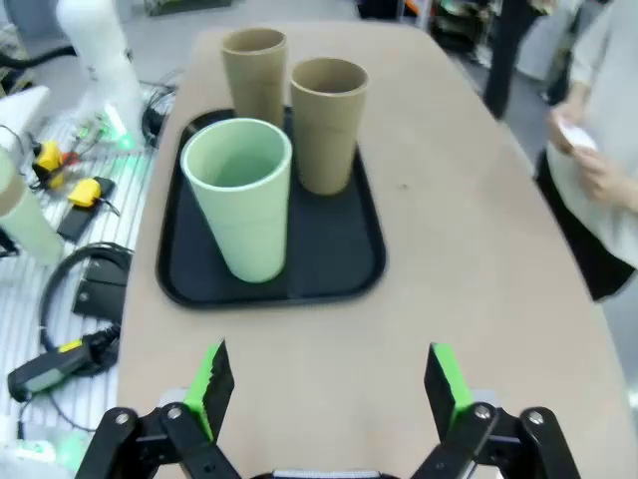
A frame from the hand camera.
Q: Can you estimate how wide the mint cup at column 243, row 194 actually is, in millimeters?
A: 80
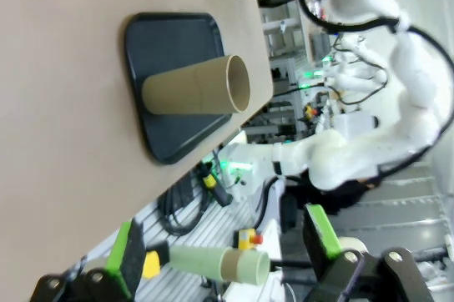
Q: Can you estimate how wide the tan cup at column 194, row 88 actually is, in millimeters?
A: 72
